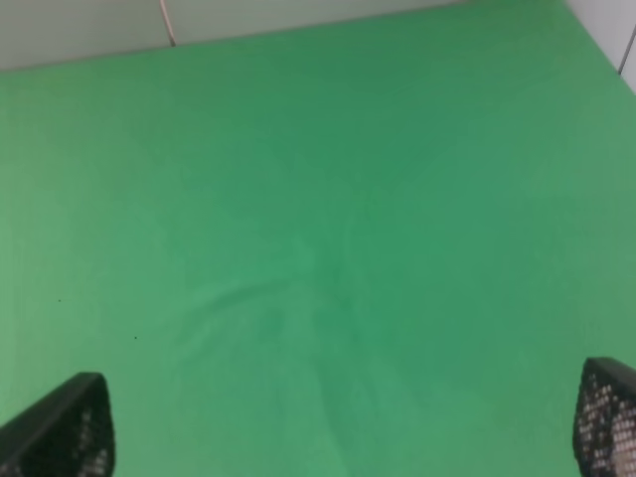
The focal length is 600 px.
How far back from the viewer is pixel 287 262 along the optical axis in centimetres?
44.6

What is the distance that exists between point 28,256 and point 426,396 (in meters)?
0.324

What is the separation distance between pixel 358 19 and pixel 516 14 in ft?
0.543

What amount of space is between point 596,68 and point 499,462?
0.398 metres

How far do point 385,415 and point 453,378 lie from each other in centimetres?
5.0

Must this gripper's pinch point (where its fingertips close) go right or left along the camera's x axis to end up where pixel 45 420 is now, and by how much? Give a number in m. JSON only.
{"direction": "left", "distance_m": 0.048}

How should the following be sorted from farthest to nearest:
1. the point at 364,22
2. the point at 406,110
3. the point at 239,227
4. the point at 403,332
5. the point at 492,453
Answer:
the point at 364,22
the point at 406,110
the point at 239,227
the point at 403,332
the point at 492,453

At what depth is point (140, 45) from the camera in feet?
2.036

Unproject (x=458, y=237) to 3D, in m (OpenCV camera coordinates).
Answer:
(0.106, -0.005, 0.446)

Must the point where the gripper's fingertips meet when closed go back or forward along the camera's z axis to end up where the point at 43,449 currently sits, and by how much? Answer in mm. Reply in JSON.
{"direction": "back", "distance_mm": 26}

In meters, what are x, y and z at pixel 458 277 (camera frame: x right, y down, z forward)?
(0.101, 0.024, 0.422)

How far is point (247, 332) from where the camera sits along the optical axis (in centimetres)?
41.0

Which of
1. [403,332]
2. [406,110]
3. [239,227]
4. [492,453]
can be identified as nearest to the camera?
[492,453]

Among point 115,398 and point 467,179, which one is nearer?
point 115,398

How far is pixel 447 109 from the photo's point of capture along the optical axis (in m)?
0.545

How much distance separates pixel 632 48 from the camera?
1.769ft

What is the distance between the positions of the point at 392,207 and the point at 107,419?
0.375m

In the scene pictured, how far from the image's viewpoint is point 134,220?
1.610 ft

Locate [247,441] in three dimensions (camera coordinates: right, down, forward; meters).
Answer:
(-0.040, 0.118, 0.359)

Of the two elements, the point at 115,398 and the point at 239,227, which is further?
the point at 239,227

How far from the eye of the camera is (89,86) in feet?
2.030

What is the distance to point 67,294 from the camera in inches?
17.57

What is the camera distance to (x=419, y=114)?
54.4 cm

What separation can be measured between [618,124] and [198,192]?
0.359m

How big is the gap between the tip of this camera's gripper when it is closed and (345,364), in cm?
27.0

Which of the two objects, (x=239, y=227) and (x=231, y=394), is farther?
(x=239, y=227)

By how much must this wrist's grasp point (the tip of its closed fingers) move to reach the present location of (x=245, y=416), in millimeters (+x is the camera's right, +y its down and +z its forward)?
(-48, 76, 249)
